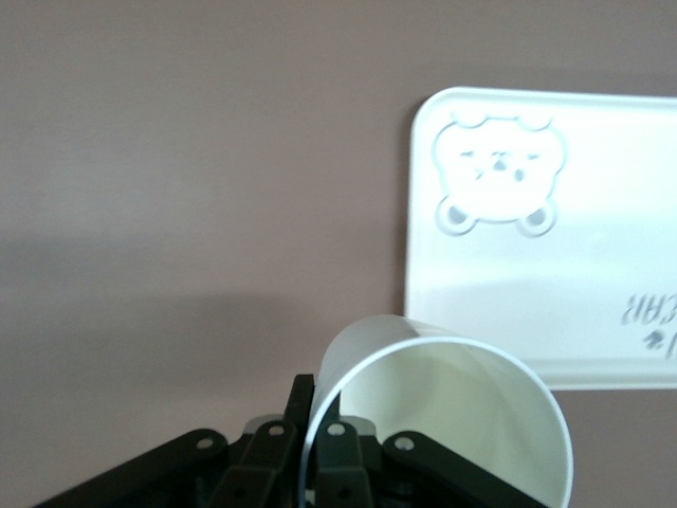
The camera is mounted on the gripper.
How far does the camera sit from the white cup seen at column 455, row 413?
18.3 cm.

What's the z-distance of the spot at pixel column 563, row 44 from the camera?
30.2 cm.

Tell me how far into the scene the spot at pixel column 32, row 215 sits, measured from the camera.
28.2 cm.

